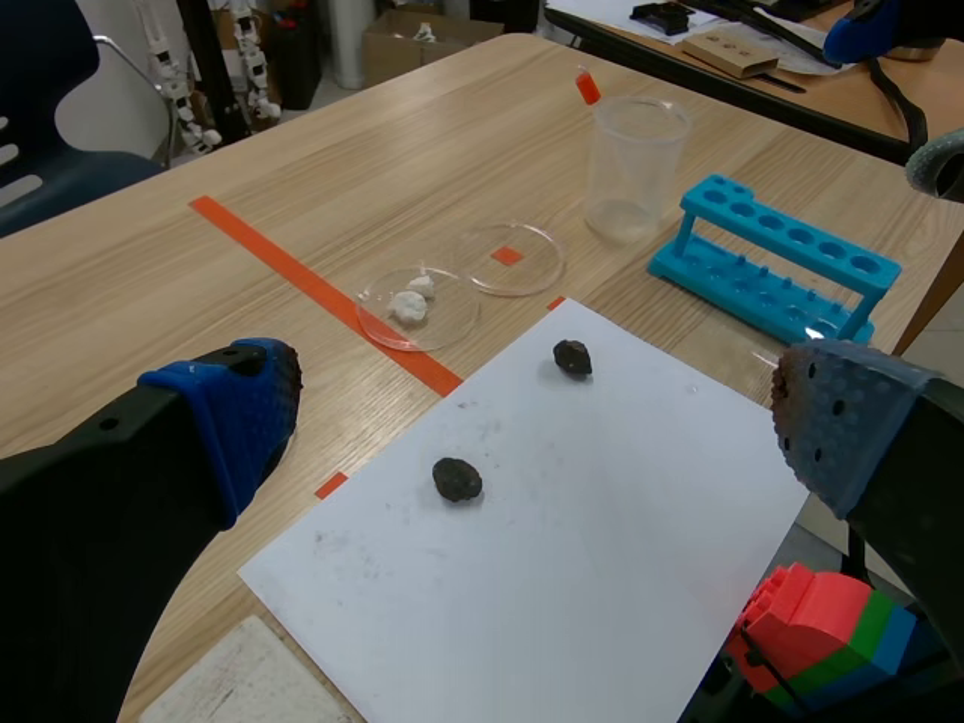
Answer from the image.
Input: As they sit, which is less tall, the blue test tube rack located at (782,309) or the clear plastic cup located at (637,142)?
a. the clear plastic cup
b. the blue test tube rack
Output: b.
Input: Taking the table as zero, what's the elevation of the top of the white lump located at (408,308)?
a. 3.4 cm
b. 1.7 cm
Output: b.
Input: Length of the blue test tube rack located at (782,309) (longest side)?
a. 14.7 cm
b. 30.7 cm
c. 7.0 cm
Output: a.
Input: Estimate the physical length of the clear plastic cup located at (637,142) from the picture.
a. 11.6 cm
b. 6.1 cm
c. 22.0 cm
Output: a.
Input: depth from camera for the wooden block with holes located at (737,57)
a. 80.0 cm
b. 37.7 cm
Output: a.
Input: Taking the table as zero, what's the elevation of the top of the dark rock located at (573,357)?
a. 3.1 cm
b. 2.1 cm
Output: b.
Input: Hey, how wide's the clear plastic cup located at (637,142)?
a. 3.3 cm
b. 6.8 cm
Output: b.
